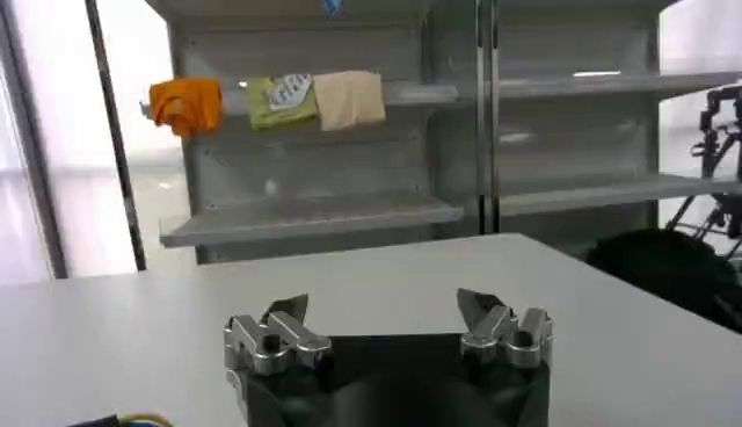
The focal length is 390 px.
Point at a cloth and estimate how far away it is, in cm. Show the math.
Pixel: (349, 89)
Edges: (317, 104), (382, 95)
Span in pixels = √((382 - 317)² + (104 - 95)²) = 66 px
True span ≈ 18.6 cm
Depth = focal length × true span / span in pixels = 390 × 18.6 / 66 = 109.9 cm
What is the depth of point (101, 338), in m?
0.384
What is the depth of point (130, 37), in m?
1.518
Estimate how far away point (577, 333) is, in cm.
33.4
